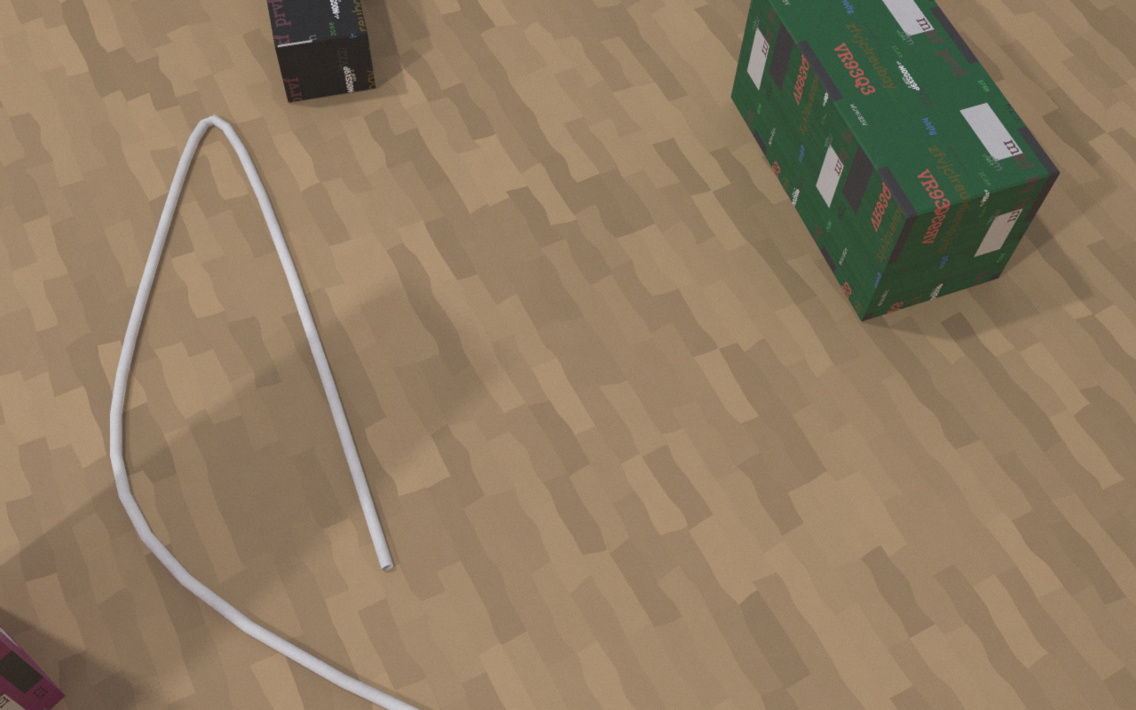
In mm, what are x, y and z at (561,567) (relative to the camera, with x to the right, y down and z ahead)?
(-3, 82, 468)

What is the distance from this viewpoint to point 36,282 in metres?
0.528

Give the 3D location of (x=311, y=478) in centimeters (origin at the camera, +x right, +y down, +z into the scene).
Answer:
(-10.2, 4.9, 48.4)

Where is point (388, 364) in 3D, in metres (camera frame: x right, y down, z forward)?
(-0.075, 0.004, 0.512)

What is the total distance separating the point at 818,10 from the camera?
0.522 m

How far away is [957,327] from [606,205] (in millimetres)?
164

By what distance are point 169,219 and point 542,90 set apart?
18.5 centimetres

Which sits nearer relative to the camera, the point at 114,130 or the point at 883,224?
the point at 883,224

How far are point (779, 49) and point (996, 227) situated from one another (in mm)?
119

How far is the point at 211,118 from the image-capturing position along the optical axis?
0.572 meters

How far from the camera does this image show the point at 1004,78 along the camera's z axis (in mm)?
607

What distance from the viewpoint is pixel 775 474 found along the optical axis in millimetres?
492

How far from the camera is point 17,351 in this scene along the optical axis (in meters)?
0.510

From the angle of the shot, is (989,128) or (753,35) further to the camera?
(753,35)

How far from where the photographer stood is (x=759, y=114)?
1.863 ft

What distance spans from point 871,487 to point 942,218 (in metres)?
0.110

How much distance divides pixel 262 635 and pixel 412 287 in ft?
0.536

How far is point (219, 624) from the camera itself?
1.486 feet

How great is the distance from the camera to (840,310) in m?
0.533

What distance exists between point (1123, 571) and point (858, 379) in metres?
0.126

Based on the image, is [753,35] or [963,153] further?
[753,35]
